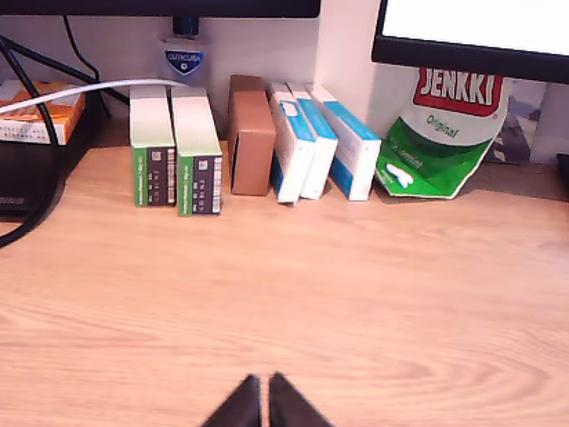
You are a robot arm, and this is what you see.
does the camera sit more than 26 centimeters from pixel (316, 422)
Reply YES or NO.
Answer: NO
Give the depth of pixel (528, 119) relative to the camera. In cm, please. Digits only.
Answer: 62.0
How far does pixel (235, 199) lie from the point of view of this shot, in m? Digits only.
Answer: 0.500
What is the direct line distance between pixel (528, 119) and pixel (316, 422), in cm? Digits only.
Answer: 57.6
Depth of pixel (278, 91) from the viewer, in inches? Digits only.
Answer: 23.2
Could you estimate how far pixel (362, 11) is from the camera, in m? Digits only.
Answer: 0.595
